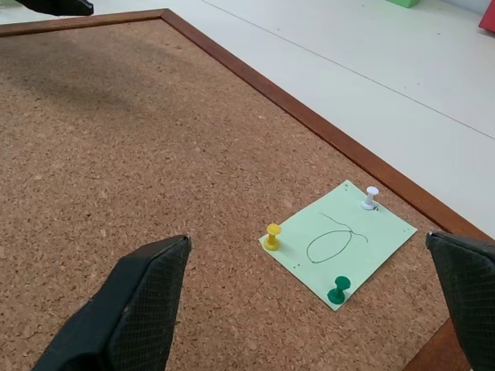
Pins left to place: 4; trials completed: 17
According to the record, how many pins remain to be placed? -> There are 4 pins left to place.
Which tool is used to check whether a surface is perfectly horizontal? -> A spirit level.
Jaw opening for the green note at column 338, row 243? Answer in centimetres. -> 4.9cm
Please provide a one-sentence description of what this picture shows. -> The picture shows a wood-framed cork board on a white surface, with a pale green note bearing a drawn loop and yellow, white and green push pins, viewed between two black gripper fingers.
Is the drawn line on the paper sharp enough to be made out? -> Yes, the drawn line is clearly visible.
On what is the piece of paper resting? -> The paper is resting on the cork board.
